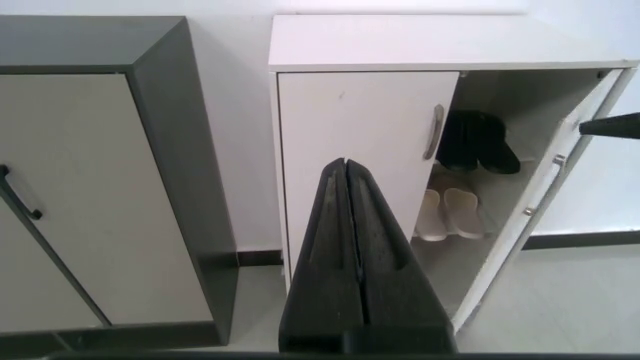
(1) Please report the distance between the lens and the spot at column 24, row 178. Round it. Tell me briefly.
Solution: 0.43 meters from the camera.
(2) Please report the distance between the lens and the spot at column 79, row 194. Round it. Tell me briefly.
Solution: 0.46 meters from the camera.
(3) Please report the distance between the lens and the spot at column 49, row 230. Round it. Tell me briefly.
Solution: 0.49 meters from the camera.
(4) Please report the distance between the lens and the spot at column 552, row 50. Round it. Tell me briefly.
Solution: 0.42 meters from the camera.
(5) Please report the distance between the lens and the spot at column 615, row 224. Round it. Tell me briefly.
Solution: 0.93 meters from the camera.
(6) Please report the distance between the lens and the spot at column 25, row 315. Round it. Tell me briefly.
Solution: 0.62 meters from the camera.
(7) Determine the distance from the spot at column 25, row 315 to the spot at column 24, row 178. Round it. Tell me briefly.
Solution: approx 0.36 meters
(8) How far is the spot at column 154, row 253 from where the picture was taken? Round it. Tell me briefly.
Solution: 0.54 meters or so.
